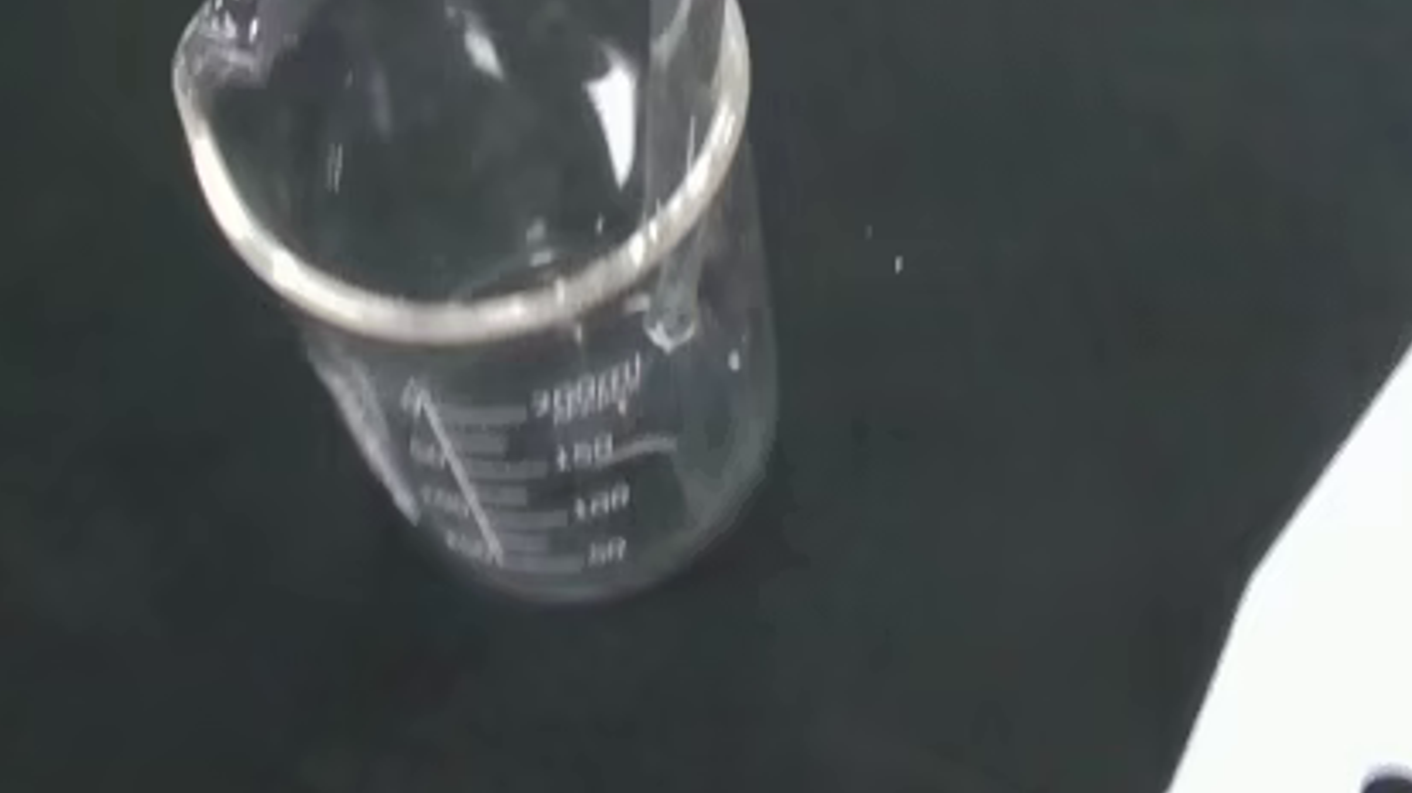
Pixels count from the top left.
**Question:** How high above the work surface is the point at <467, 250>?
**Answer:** 0.8 in.

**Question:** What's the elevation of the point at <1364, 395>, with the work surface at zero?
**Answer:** 0.0 in.

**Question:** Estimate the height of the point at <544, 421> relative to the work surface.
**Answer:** 2.6 in.

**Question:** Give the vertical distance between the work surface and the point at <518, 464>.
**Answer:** 2.2 in.

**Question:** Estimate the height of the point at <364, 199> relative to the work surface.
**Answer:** 2.0 in.

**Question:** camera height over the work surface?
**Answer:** 11.8 in.

